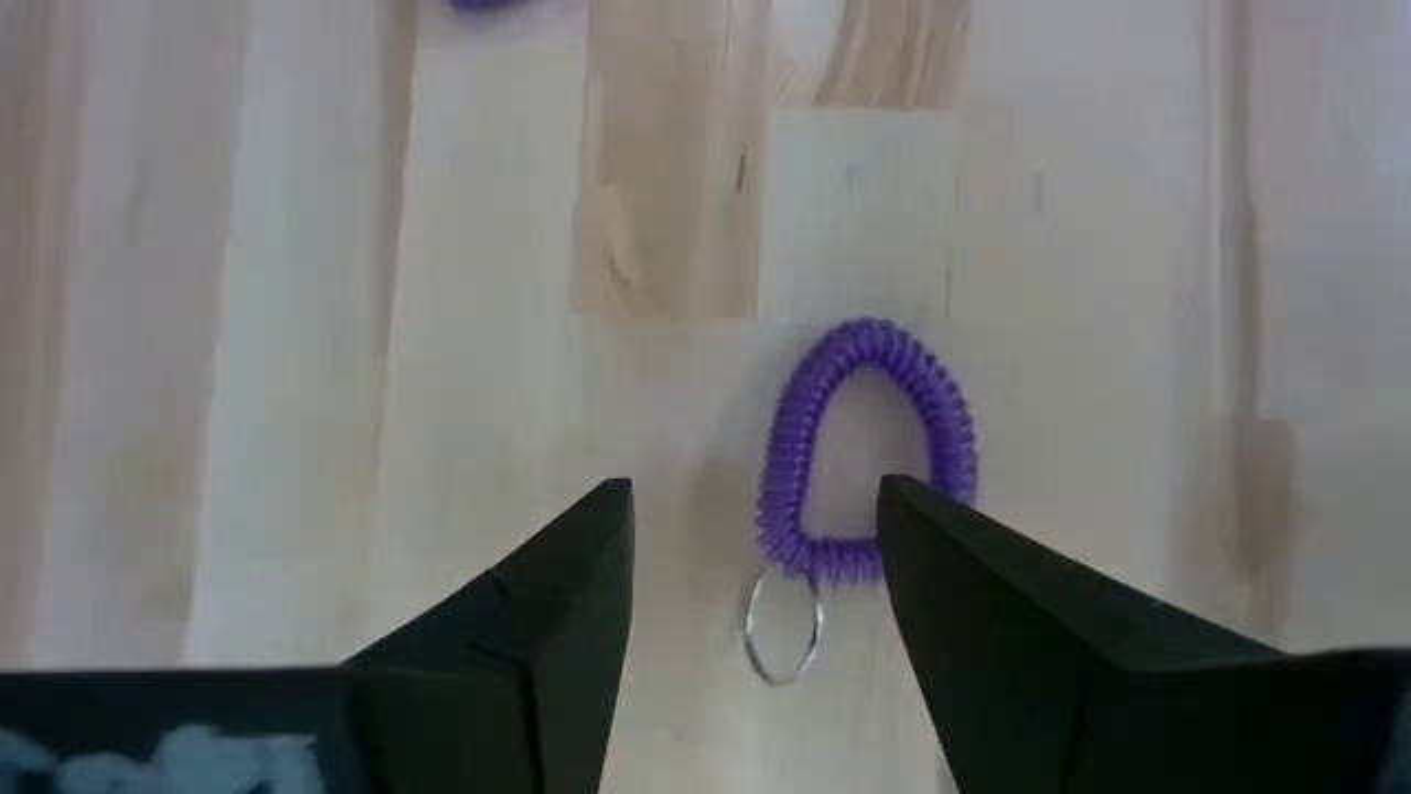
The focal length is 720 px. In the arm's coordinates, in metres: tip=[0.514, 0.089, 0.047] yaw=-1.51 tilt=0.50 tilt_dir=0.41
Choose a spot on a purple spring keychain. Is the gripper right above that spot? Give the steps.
Purple spring keychain: pixel (867, 459)
Going straight down, the gripper lands at: (790, 503)
Gap right in the picture ≈ 0.017 m
Gap up in the picture ≈ 0.009 m
Picture right, in the arm's axes = (cos(yaw), sin(yaw)) = (cos(-1.51), sin(-1.51)) = (0.061, -0.998)
Picture up, in the arm's axes = (-sin(yaw), cos(yaw)) = (0.998, 0.061)
Move = gap right × picture right + gap up × picture up = 0.017 × (0.061, -0.998) + 0.009 × (0.998, 0.061) = (0.010, -0.016) m
Goal = tip + move = (0.514, 0.089) + (0.010, -0.016) = (0.524, 0.073) m
Distance to move = √(0.010² + (-0.016)²) = 0.019 m
Lined up (within 0.02 m)? 0.019 < 0.02, so yes
